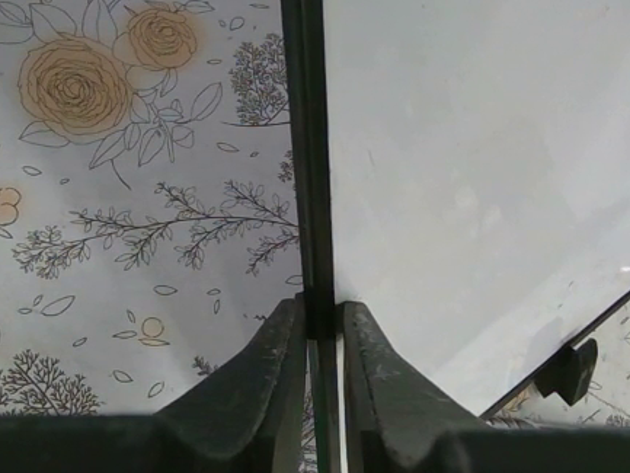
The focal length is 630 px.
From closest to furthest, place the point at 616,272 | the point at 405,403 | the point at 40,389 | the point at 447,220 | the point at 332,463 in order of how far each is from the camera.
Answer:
the point at 405,403 < the point at 447,220 < the point at 332,463 < the point at 40,389 < the point at 616,272

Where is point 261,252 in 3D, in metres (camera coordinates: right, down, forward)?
(-0.021, 0.006, 0.247)

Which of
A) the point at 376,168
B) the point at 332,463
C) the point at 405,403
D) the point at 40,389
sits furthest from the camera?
the point at 40,389

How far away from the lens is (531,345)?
0.792ft

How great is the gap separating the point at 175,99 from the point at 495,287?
141 millimetres

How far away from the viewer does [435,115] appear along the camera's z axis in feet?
0.433

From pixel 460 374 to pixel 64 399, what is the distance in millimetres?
131

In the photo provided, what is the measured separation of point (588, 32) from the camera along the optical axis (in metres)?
0.154

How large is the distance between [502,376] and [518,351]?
0.038 ft

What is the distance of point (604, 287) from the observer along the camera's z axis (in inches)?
10.38

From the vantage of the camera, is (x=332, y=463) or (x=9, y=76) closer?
(x=332, y=463)

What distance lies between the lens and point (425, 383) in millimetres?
93

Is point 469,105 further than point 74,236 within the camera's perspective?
No

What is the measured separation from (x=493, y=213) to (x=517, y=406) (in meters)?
0.144

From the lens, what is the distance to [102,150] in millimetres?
231

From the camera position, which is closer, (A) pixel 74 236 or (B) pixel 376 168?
(B) pixel 376 168

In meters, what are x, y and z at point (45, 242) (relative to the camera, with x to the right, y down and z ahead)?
(-0.092, 0.002, 0.215)

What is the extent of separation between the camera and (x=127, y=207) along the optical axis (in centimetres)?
23.0

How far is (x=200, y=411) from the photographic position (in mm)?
81

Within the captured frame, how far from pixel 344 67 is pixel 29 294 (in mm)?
149

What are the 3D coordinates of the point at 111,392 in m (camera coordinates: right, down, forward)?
(-0.069, 0.052, 0.212)

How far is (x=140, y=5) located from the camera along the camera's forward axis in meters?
0.250

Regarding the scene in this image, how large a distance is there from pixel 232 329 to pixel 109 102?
97 mm
